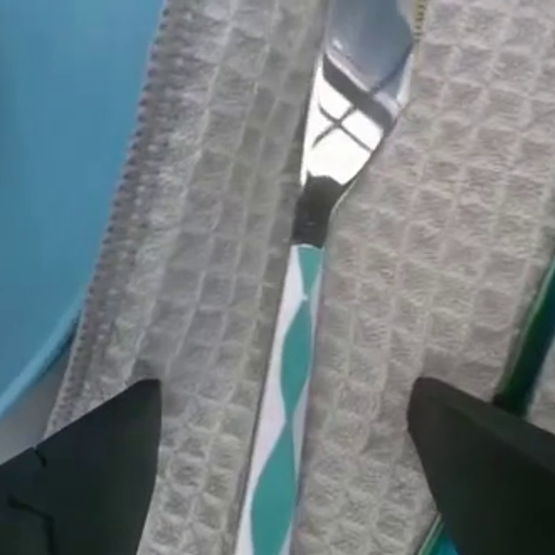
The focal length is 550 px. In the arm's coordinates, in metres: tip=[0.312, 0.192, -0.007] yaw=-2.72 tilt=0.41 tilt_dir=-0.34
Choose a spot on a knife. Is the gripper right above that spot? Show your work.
Knife: at (303, 286)
Where the gripper would land: (289, 398)
Gap right in the picture ≈ 0.003 m
Gap up in the picture ≈ 0.023 m
Picture right, in the arm's axes = (cos(yaw), sin(yaw)) = (cos(-2.72), sin(-2.72)) = (-0.912, -0.409)
Picture up, in the arm's axes = (-sin(yaw), cos(yaw)) = (0.409, -0.912)
Move = gap right · picture right + gap up · picture up = 0.003 · (-0.912, -0.409) + 0.023 · (0.409, -0.912) = (0.007, -0.022) m
Goal = tip + move = (0.312, 0.192) + (0.007, -0.022) = (0.319, 0.170) m
Length of the move = √(0.007² + (-0.022)²) = 0.023 m
Lined up (within 0.02 m)? 0.023 ≥ 0.02, so no
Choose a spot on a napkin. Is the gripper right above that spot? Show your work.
Napkin: at (463, 286)
Where the gripper would land: (289, 398)
Gap right in the picture ≈ 0.032 m
Gap up in the picture ≈ 0.023 m
Picture right, in the arm's axes = (cos(yaw), sin(yaw)) = (cos(-2.72), sin(-2.72)) = (-0.912, -0.409)
Picture up, in the arm's axes = (-sin(yaw), cos(yaw)) = (0.409, -0.912)
Move = gap right · picture right + gap up · picture up = 0.032 · (-0.912, -0.409) + 0.023 · (0.409, -0.912) = (-0.020, -0.034) m
Goal = tip + move = (0.312, 0.192) + (-0.020, -0.034) = (0.292, 0.158) m
Length of the move = √((-0.020)² + (-0.034)²) = 0.039 m
Lined up (within 0.02 m)? 0.039 ≥ 0.02, so no
